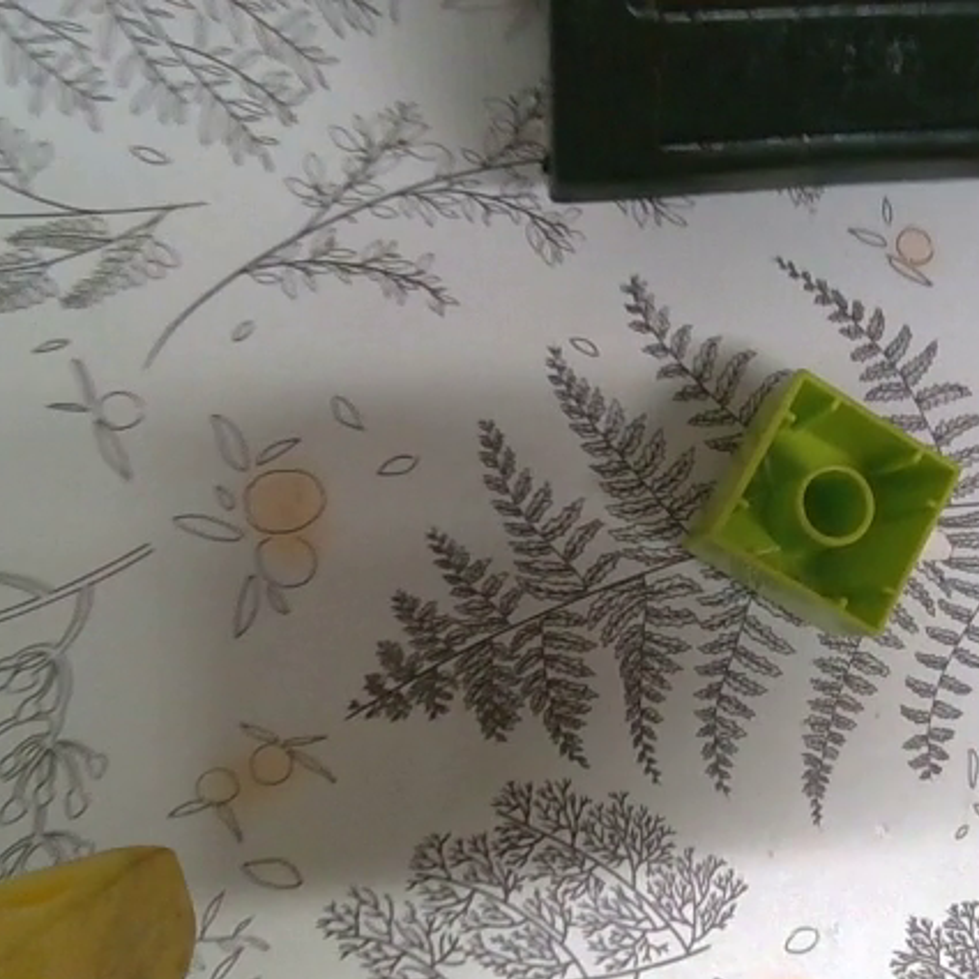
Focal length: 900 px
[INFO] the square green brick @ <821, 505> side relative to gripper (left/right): Right.
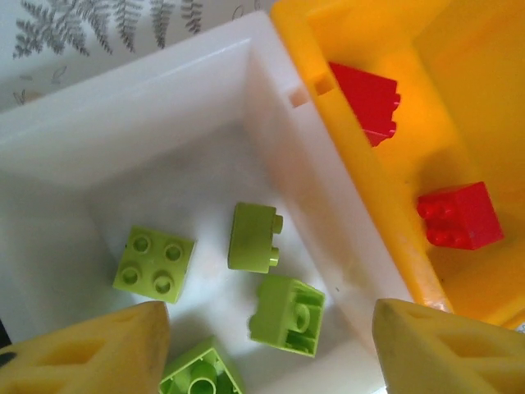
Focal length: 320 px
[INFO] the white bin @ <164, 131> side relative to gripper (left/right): Left.
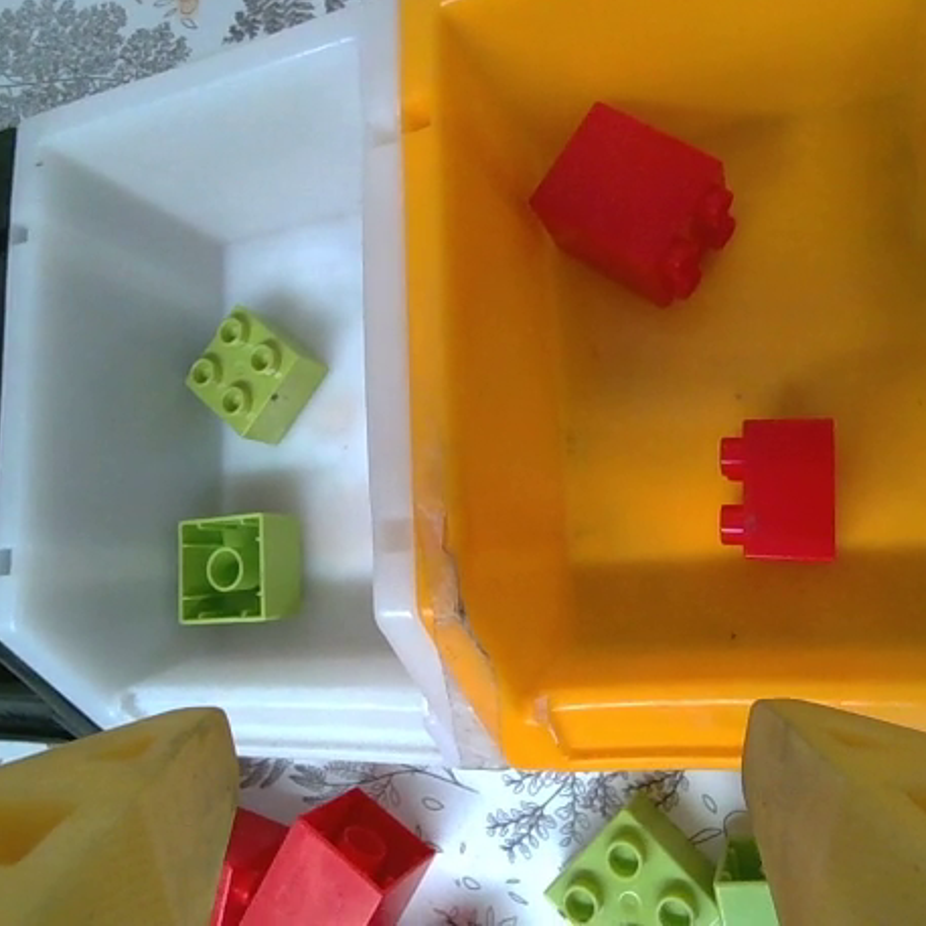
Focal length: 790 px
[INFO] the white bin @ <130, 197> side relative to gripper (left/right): Left.
